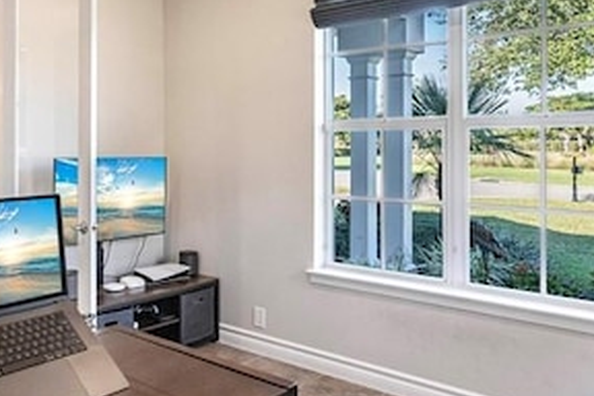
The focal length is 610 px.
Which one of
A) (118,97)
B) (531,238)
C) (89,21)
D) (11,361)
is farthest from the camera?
(118,97)

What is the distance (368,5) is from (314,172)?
3.28 feet

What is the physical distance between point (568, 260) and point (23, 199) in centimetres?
269

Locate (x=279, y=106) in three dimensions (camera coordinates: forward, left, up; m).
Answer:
(3.82, 0.13, 0.58)

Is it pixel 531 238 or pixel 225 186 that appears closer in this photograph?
pixel 531 238

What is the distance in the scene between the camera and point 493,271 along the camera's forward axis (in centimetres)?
338

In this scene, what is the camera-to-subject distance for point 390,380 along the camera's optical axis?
357 centimetres

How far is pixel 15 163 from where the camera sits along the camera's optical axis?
10.6 feet

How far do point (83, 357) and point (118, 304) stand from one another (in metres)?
2.26

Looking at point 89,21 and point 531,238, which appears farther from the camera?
point 531,238

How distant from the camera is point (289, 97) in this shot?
12.4ft

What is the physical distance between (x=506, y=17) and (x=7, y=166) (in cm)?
275

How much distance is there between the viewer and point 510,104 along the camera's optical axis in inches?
128

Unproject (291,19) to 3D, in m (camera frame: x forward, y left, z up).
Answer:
(3.73, 0.05, 1.10)

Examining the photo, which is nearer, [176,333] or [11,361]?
[11,361]

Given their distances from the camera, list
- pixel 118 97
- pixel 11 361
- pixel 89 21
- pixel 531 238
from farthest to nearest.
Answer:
pixel 118 97 → pixel 531 238 → pixel 89 21 → pixel 11 361

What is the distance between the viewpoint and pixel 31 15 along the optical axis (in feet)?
10.6

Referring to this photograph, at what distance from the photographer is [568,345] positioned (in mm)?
3093

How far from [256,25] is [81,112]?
1.49 metres

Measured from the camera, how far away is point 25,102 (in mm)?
3300

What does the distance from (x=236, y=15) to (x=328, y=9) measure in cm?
72

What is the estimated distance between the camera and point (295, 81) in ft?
12.3

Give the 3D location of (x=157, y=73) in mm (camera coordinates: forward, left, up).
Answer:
(4281, 1019, 915)
